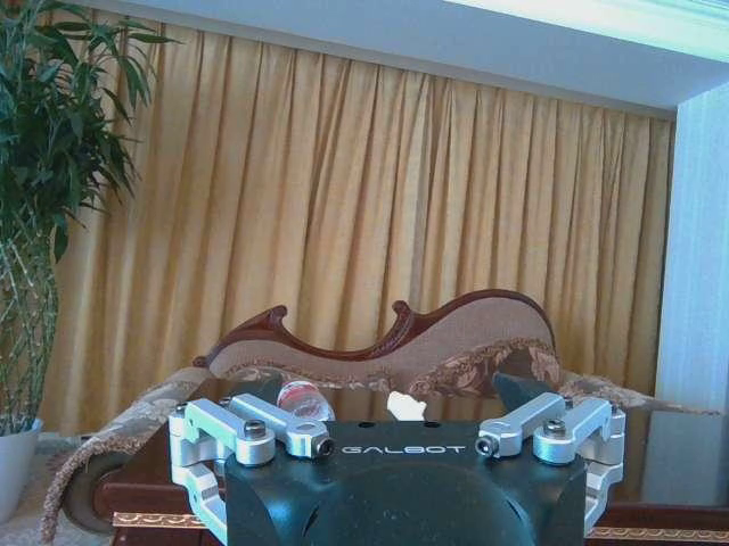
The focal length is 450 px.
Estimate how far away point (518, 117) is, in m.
2.86
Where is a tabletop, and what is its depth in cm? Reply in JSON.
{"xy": [367, 406], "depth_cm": 75.7}
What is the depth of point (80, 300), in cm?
235.9
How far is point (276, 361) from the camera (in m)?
1.91
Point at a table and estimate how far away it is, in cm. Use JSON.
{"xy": [684, 456], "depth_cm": 68.2}
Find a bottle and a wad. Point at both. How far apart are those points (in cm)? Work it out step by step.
Bottle: pixel (304, 398), depth: about 56.6 cm
Wad: pixel (407, 405), depth: about 71.9 cm
Offset in the image plane: about 15.2 cm
Depth offset = 71.9 - 56.6 = 15.3 cm
Distance = sqrt(offset in the image plane^2 + depth offset^2) = sqrt(15.2^2 + 15.3^2) = 21.6 cm
